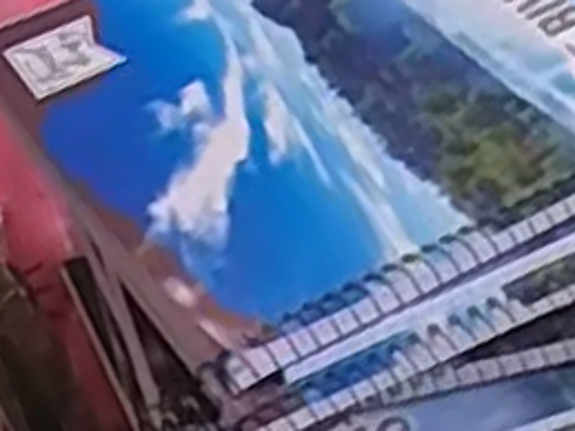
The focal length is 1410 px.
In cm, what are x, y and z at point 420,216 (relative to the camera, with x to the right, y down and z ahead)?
(3.5, 0.0, 39.0)

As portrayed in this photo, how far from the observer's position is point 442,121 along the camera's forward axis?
1.367 feet

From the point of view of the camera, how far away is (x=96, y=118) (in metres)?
0.406

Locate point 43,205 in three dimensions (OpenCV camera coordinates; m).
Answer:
(-0.089, -0.004, 0.507)

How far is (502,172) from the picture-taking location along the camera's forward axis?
0.401 m

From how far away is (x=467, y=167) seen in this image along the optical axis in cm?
40.4

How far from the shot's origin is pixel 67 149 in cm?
39.5

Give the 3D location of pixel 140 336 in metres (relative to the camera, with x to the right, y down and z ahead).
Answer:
(-0.042, 0.035, 0.400)

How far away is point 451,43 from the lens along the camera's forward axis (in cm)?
43.8

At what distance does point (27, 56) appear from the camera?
42.2 centimetres

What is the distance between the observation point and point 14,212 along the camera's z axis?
0.510 meters

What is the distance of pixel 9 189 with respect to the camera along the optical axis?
1.702 feet
